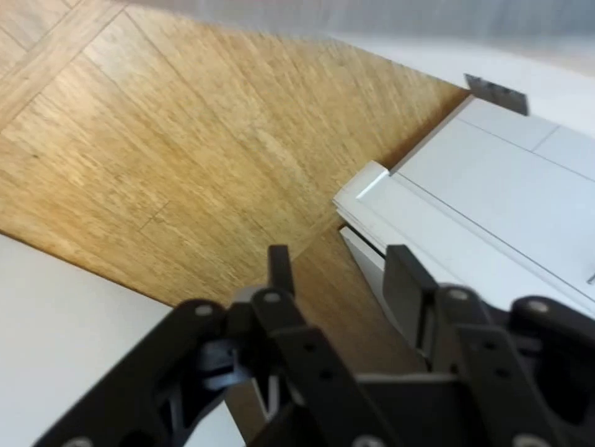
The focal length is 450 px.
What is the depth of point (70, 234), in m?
1.394
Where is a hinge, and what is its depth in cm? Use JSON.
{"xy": [491, 92], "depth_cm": 37.2}
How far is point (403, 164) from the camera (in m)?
1.816
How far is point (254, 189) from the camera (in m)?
1.671
